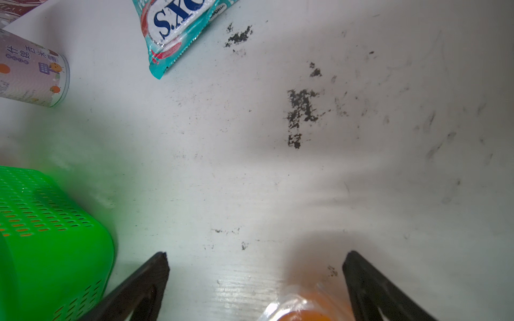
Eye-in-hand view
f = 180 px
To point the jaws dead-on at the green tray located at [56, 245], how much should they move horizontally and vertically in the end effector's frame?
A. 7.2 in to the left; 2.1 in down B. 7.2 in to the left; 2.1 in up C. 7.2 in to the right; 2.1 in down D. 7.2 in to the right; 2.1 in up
A
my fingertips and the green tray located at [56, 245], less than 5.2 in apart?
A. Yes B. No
B
